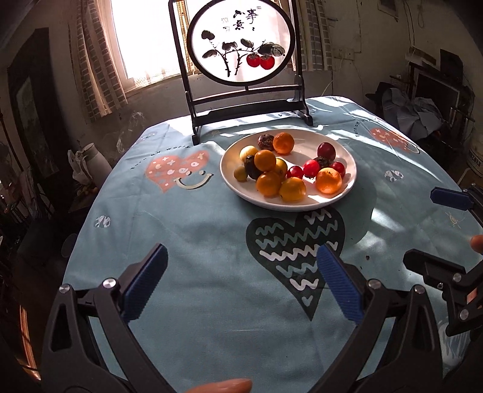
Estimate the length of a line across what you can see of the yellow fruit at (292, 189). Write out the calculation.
Actual size: about 4.1 cm
Opposite edges: (279, 189), (306, 189)
Apparent size = 306 - 279 = 27 px
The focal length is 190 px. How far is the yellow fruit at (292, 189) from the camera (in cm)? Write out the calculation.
Distance from the camera = focal length * actual size / apparent size = 190 * 4.1 / 27 = 28.9 cm
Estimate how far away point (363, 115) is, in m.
0.50
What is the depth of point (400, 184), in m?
0.27
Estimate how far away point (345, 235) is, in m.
0.23
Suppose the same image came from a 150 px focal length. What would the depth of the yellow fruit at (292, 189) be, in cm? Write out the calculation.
Distance from the camera = focal length * actual size / apparent size = 150 * 4.1 / 27 = 22.8 cm
